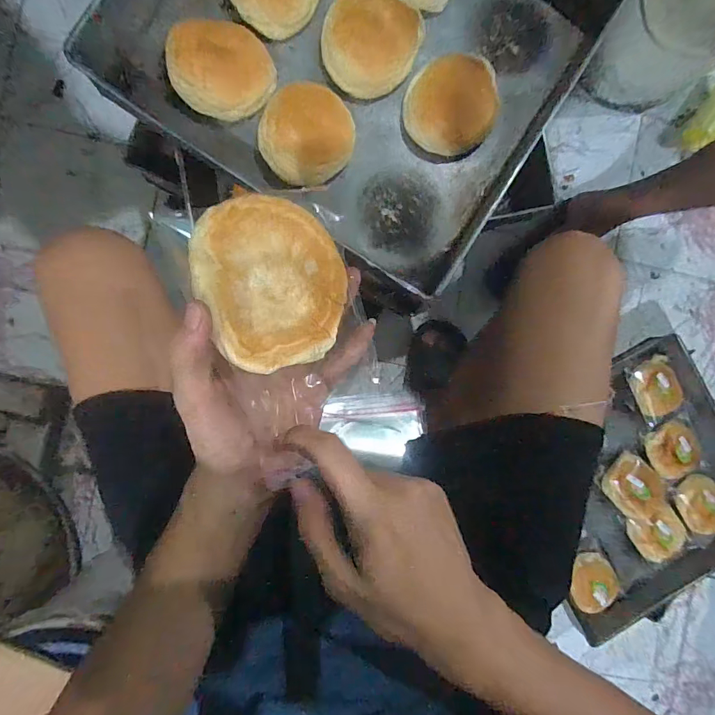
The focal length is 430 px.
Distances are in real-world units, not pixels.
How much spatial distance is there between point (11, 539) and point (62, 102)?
0.725m

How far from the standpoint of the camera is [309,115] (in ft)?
1.300

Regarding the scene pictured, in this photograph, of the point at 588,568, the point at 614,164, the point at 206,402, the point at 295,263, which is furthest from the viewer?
the point at 614,164

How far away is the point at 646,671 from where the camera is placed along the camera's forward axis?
0.843m

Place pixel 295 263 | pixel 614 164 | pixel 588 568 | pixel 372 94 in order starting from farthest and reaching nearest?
pixel 614 164
pixel 588 568
pixel 372 94
pixel 295 263

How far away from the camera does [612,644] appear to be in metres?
0.850

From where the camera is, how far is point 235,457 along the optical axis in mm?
245

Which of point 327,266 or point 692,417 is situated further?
point 692,417

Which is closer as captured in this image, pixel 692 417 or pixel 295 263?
pixel 295 263

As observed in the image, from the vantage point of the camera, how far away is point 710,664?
2.772ft

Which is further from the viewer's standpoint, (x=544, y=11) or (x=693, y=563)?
(x=693, y=563)

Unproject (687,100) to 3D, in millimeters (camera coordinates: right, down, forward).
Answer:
(645, -503, 848)

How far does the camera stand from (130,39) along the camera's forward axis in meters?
0.424

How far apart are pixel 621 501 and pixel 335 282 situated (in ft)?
2.473

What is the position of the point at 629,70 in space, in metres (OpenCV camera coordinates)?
(0.475, -0.501, 0.755)

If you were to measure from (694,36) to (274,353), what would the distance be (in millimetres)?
843

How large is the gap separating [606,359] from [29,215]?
931 mm

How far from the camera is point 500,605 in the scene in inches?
10.04

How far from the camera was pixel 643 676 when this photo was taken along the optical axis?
2.767 ft

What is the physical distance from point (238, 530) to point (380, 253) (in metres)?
0.317

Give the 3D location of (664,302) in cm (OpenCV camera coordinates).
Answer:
(60.9, -11.0, 85.9)

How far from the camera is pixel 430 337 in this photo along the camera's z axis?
2.637ft

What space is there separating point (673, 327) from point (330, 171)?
0.782 metres
